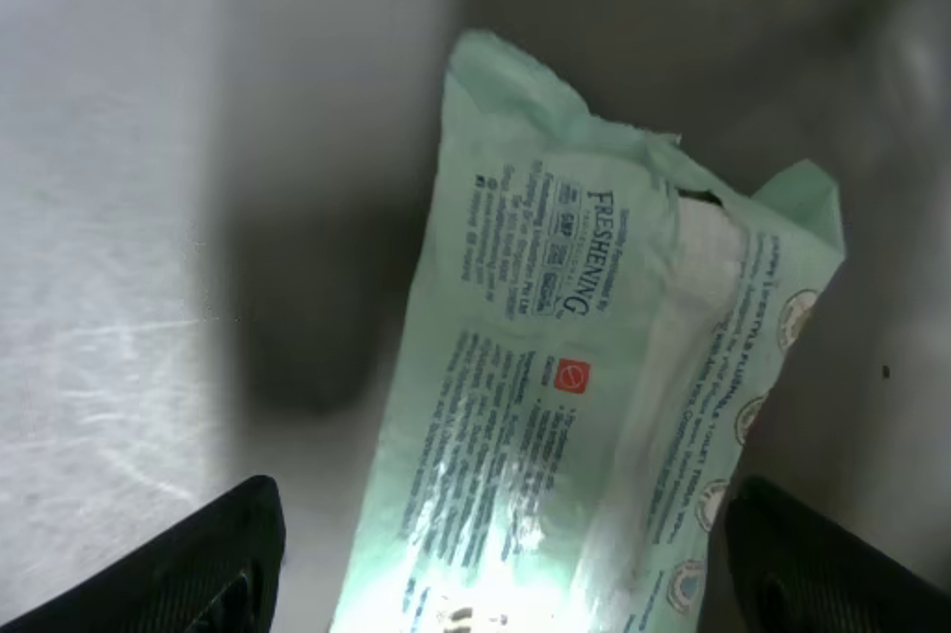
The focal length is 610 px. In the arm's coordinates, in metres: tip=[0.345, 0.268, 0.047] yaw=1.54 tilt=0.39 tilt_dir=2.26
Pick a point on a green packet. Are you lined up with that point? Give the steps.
Green packet: at (617, 283)
Where the gripper would land: (493, 510)
Gap right in the picture ≈ 0.019 m
Gap up in the picture ≈ 0.037 m
Picture right, in the arm's axes = (cos(yaw), sin(yaw)) = (cos(1.54), sin(1.54)) = (0.031, 1.000)
Picture up, in the arm's axes = (-sin(yaw), cos(yaw)) = (-1.000, 0.031)
Move = gap right * picture right + gap up * picture up = 0.019 * (0.031, 1.000) + 0.037 * (-1.000, 0.031) = (-0.036, 0.020) m
New position = tip + move = (0.345, 0.268) + (-0.036, 0.020) = (0.309, 0.288) m
Distance to move = sqrt((-0.036)^2 + 0.020^2) = 0.041 m
Lined up (within 0.02 m)? 0.041 >= 0.02, so no
